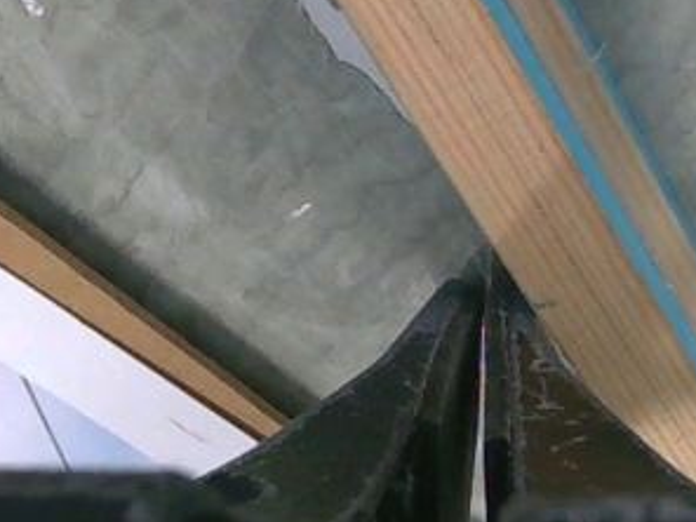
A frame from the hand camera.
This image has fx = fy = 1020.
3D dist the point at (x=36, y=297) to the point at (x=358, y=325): 5cm.
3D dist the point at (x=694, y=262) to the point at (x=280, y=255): 6cm.
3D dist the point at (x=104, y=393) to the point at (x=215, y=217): 3cm.
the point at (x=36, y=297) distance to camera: 16cm.
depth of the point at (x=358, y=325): 16cm.
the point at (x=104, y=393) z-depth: 17cm.
